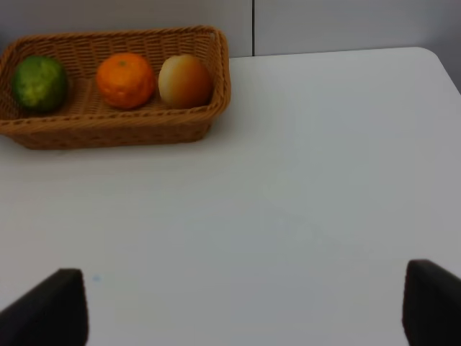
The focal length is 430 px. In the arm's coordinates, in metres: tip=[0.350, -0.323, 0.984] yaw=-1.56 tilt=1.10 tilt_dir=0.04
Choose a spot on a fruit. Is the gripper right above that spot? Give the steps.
Fruit: at (185, 81)
Going straight down, the gripper lands: below the image
Offset right in the image ~ -0.069 m
Offset up in the image ~ 0.373 m
Image right, in the arm's axes = (cos(yaw), sin(yaw)) = (cos(-1.56), sin(-1.56)) = (0.011, -1.000)
Image up, in the arm's axes = (-sin(yaw), cos(yaw)) = (1.000, 0.011)
Move = offset right * image right + offset up * image up = -0.069 * (0.011, -1.000) + 0.373 * (1.000, 0.011) = (0.372, 0.073) m
Target = tip + move = (0.350, -0.323) + (0.372, 0.073) = (0.722, -0.250) m
Length of the move = sqrt(0.372**2 + 0.073**2) = 0.379 m
Lined up (within 0.02 m)? 0.379 >= 0.02, so no
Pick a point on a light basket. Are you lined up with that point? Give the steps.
Light basket: at (107, 130)
Going straight down, the gripper lands: below the image
Offset right in the image ~ -0.158 m
Offset up in the image ~ 0.313 m
Image right, in the arm's axes = (cos(yaw), sin(yaw)) = (cos(-1.56), sin(-1.56)) = (0.011, -1.000)
Image up, in the arm's axes = (-sin(yaw), cos(yaw)) = (1.000, 0.011)
Move = offset right * image right + offset up * image up = -0.158 * (0.011, -1.000) + 0.313 * (1.000, 0.011) = (0.311, 0.161) m
Target = tip + move = (0.350, -0.323) + (0.311, 0.161) = (0.661, -0.162) m
Length of the move = sqrt(0.311**2 + 0.161**2) = 0.350 m
Lined up (within 0.02 m)? 0.350 >= 0.02, so no
